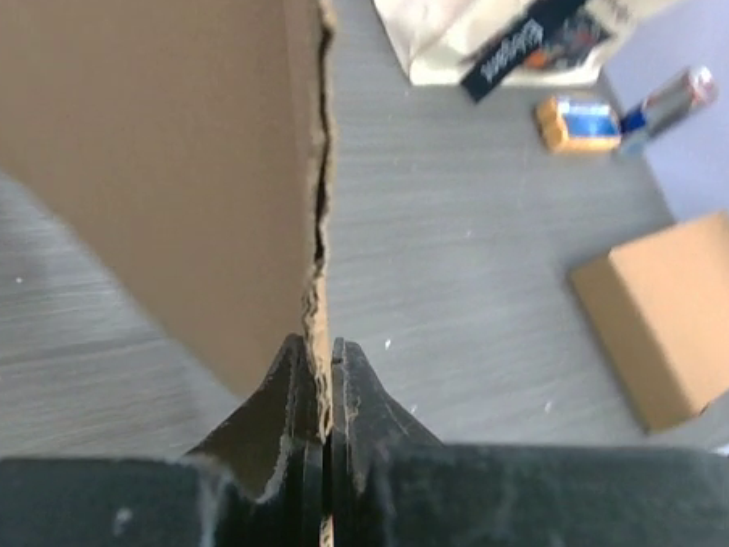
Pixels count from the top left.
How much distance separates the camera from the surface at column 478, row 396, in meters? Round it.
around 0.60 meters
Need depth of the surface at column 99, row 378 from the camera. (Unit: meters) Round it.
around 0.45 meters
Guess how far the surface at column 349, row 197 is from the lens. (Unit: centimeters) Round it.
around 62 centimeters
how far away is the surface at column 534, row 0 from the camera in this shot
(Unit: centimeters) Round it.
around 65 centimeters
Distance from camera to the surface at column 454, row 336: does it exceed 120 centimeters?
no
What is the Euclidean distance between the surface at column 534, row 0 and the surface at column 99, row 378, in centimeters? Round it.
around 54 centimeters
